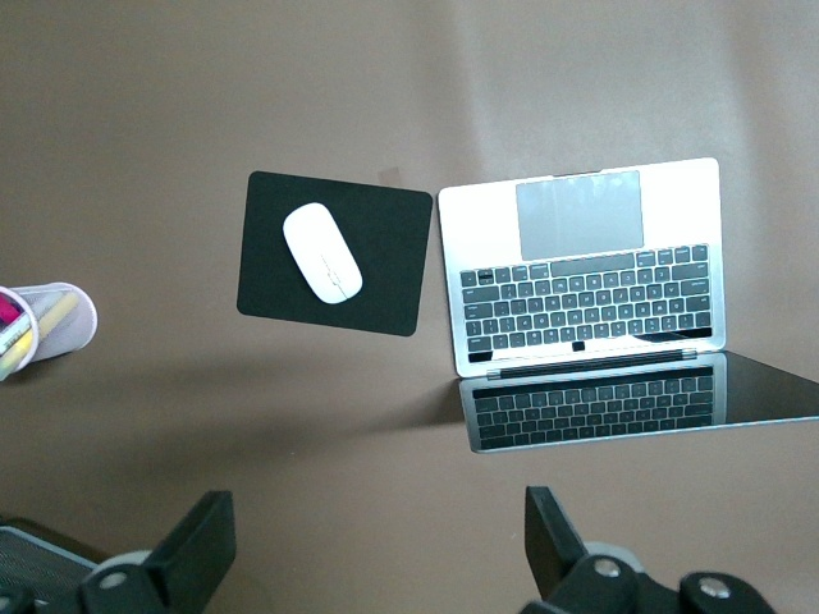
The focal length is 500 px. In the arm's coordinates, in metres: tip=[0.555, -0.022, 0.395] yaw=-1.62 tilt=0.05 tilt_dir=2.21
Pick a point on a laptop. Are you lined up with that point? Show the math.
Laptop: pixel (584, 274)
Going straight down, the gripper lands at: (419, 324)
Offset right in the picture: about 0.184 m
Offset up in the picture: about 0.052 m
Picture right, in the arm's axes = (cos(yaw), sin(yaw)) = (cos(-1.62), sin(-1.62)) = (-0.049, -0.999)
Picture up, in the arm's axes = (-sin(yaw), cos(yaw)) = (0.999, -0.049)
Move = offset right * picture right + offset up * picture up = 0.184 * (-0.049, -0.999) + 0.052 * (0.999, -0.049) = (0.043, -0.186) m
Target = tip + move = (0.555, -0.022) + (0.043, -0.186) = (0.598, -0.208) m
Distance to move = sqrt(0.043^2 + (-0.186)^2) = 0.191 m
Lined up (within 0.02 m)? 0.191 >= 0.02, so no
